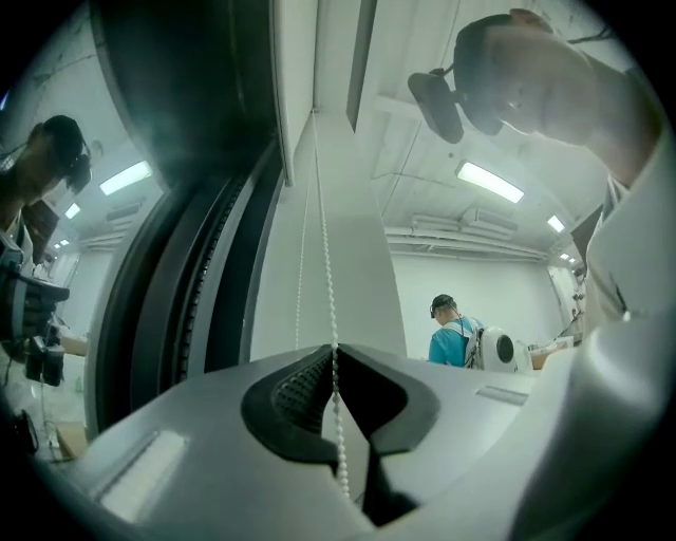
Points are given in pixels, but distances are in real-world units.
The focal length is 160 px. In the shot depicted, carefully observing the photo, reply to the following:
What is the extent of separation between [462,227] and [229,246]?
279.7 centimetres

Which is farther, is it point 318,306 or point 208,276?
point 318,306

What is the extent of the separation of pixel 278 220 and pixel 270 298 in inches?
6.31

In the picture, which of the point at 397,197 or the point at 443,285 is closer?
the point at 397,197

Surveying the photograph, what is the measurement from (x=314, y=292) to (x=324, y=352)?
15.4 cm

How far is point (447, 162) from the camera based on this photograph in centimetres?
133.6

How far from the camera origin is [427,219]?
6.654ft

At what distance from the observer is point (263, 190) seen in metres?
0.285

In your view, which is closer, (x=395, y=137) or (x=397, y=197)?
(x=395, y=137)

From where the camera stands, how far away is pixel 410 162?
1.393m

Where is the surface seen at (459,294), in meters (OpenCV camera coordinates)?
(1.953, 0.408, 2.135)

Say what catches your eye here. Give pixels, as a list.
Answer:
- bead chain (324,243)
- blue shirt (455,339)

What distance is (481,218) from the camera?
1805mm

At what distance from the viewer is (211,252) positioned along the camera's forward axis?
0.170 meters

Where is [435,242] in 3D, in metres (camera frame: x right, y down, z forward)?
(1.435, -0.376, 2.070)

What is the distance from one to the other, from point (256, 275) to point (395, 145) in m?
1.711

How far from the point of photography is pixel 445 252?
93.95 inches

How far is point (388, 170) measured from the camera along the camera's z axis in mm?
1503
